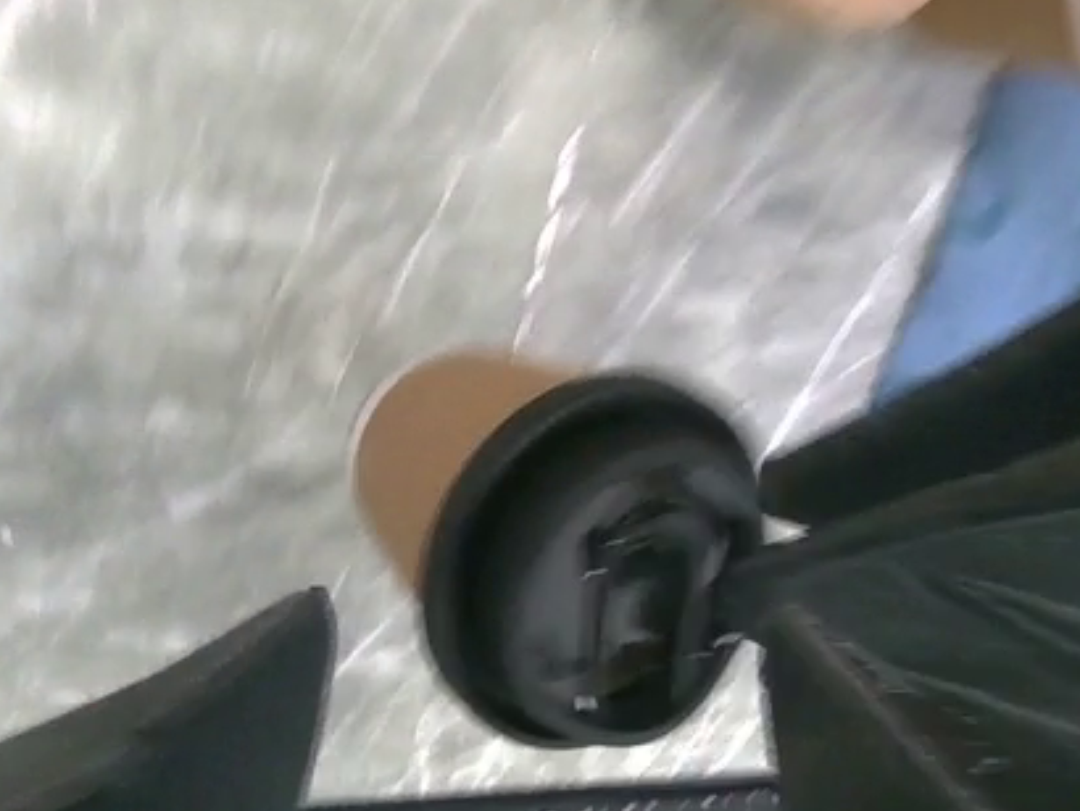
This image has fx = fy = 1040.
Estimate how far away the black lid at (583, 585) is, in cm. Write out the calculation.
True size ≈ 8.2 cm
Opposite edges: (543, 744), (637, 376)
Size in the image = √((637 − 543)² + (744 − 376)²) = 380 px
Depth = focal length × true size / size in the image = 1040 × 8.2 / 380 = 22.4 cm
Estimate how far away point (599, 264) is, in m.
0.31
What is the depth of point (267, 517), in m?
0.28
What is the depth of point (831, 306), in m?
0.37
